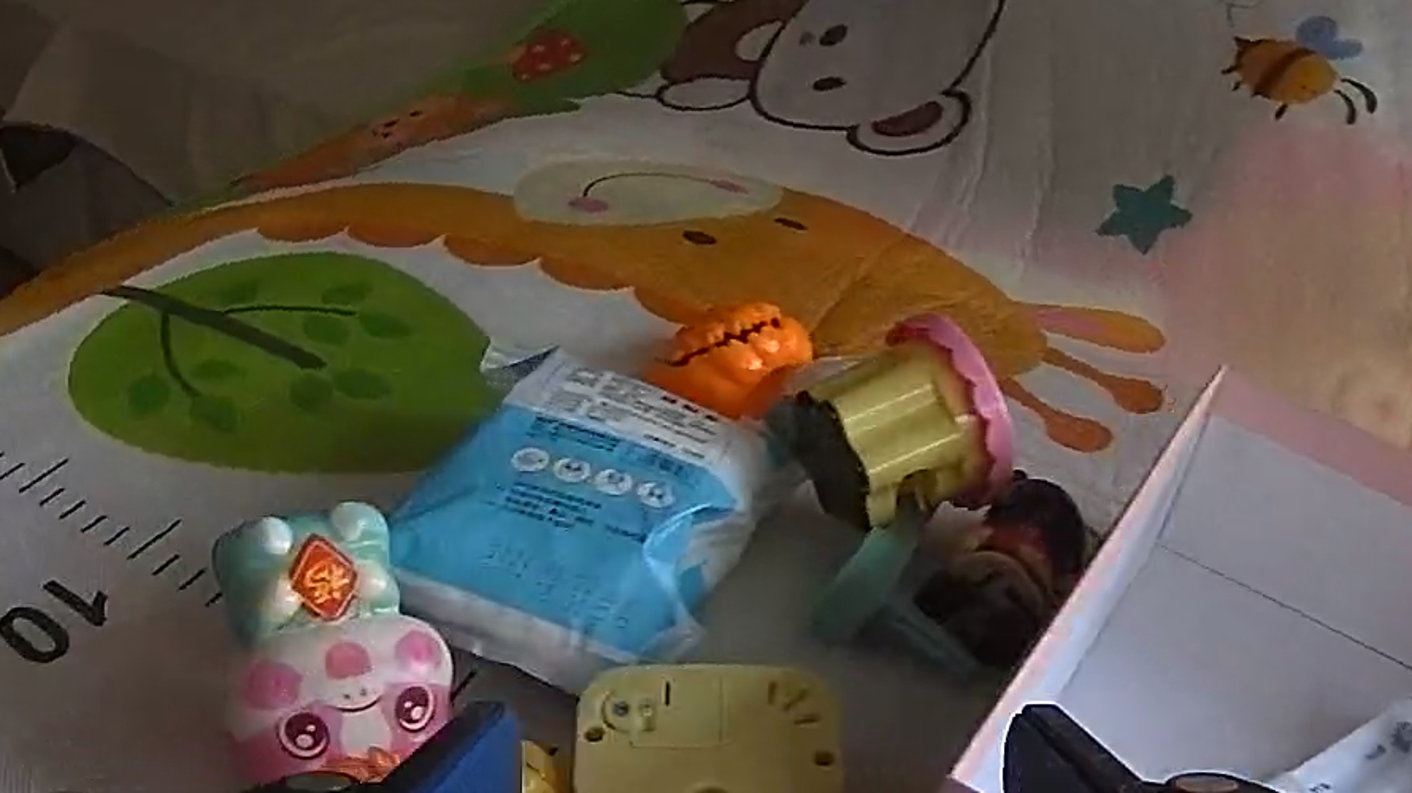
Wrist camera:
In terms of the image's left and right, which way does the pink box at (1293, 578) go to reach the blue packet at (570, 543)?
left
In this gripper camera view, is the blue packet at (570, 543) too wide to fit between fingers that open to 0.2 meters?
no
